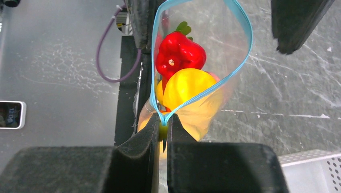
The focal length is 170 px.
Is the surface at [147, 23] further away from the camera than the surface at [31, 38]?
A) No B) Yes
A)
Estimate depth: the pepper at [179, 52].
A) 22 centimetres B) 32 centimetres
A)
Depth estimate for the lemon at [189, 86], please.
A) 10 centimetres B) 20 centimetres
B)
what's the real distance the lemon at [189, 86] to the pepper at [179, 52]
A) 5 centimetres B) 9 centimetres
A)
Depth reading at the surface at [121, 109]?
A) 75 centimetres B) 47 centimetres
B)
